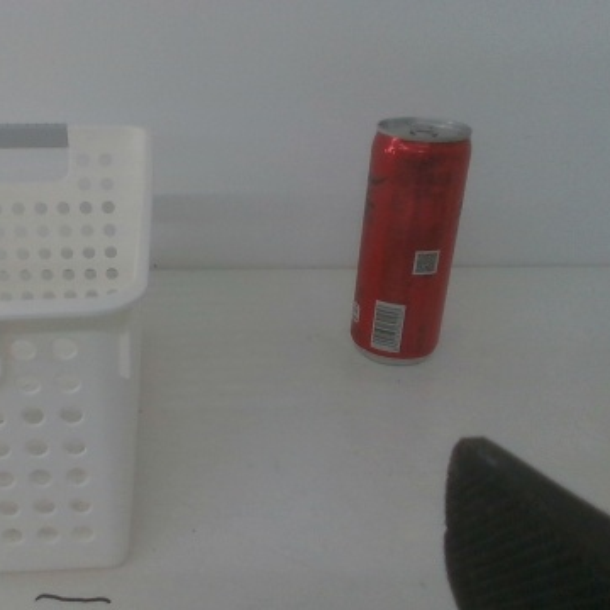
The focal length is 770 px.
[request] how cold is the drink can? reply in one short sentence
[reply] i can't tell its temperature from a photo.
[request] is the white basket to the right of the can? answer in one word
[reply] no
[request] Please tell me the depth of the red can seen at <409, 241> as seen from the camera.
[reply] Approximately 44.3 cm
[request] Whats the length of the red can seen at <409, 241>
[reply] Approximately 15.1 cm
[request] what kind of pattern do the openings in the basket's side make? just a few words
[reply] rows of small round holes
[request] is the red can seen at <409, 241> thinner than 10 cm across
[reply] Yes
